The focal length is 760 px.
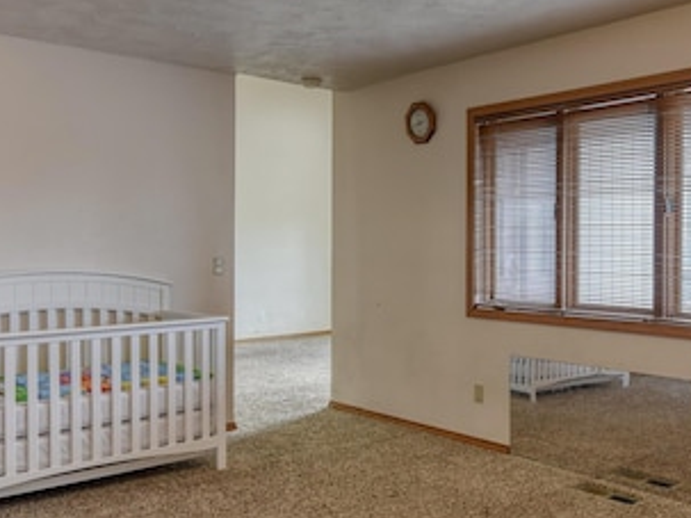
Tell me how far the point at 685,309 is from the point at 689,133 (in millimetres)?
835

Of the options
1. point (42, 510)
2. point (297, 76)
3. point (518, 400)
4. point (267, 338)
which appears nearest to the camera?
point (42, 510)

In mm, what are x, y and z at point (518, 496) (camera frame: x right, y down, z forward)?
(838, 1142, 3629)

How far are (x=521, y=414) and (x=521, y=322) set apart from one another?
52 centimetres

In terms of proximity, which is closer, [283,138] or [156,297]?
[156,297]

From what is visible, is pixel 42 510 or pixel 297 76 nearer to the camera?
pixel 42 510

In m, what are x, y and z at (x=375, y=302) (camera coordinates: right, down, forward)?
(0.21, 0.30, 5.31)

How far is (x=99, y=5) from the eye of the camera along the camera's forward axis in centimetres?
369

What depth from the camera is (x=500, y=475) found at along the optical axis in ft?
13.0

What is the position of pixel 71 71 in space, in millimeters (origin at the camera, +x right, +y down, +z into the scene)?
(-1573, -1081, 4533)

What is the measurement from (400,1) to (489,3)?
1.36ft

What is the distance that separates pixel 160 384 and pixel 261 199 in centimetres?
536

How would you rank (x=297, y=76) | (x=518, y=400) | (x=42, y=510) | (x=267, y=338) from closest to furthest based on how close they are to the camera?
(x=42, y=510) < (x=518, y=400) < (x=297, y=76) < (x=267, y=338)

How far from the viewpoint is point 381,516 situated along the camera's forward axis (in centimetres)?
339

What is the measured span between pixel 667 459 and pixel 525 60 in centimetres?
226

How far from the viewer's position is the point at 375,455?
14.4 ft

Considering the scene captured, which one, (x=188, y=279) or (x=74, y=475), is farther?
(x=188, y=279)

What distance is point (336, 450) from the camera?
4.48 m

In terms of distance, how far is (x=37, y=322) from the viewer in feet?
14.4

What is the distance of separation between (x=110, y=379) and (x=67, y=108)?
1.64 metres

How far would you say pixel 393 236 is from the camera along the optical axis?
5.16 meters

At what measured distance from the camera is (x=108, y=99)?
4675 millimetres

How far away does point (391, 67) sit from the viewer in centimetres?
482
